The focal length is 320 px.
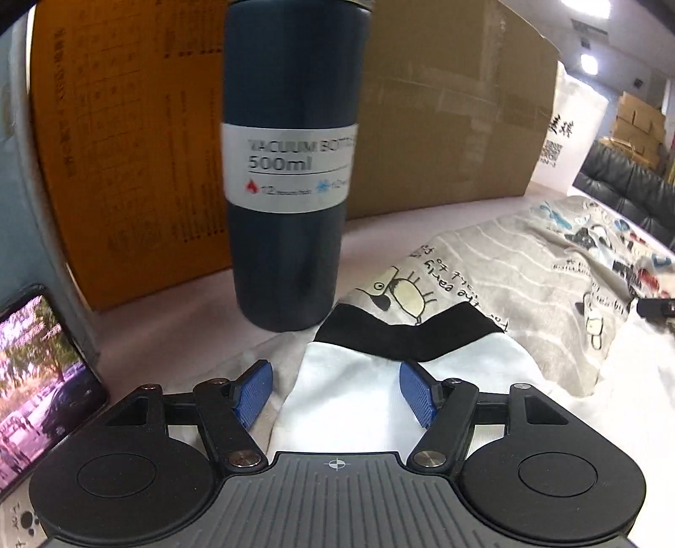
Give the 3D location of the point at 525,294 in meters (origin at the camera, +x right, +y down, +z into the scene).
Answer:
(0.142, 0.003, 0.212)

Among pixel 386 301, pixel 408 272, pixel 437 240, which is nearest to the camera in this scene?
pixel 386 301

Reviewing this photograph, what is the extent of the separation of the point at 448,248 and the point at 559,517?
23.9 centimetres

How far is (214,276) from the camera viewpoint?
20.9 cm

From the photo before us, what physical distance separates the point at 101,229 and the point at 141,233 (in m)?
0.027

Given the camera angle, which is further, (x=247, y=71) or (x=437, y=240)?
(x=437, y=240)

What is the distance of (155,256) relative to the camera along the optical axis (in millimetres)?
173

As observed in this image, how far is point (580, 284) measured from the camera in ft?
0.738

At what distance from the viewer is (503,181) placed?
0.394 m

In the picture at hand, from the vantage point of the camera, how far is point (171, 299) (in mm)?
188

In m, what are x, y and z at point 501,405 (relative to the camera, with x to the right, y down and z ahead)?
(0.051, 0.037, 0.087)

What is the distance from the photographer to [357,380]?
0.453 ft

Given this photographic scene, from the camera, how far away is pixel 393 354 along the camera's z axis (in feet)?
0.492

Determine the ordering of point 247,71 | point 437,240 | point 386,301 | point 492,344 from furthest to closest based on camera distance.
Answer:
1. point 437,240
2. point 386,301
3. point 492,344
4. point 247,71

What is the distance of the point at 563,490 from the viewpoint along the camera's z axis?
4.1 cm

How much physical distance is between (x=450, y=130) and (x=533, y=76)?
19.0 centimetres

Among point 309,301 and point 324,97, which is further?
point 309,301

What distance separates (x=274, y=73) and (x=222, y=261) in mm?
138

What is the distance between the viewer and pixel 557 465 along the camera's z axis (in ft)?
0.160

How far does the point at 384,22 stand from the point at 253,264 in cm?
21.5

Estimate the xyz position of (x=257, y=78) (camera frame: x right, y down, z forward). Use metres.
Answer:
(-0.033, -0.084, 0.100)

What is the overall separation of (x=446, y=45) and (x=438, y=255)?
0.205 m

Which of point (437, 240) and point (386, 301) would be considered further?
point (437, 240)
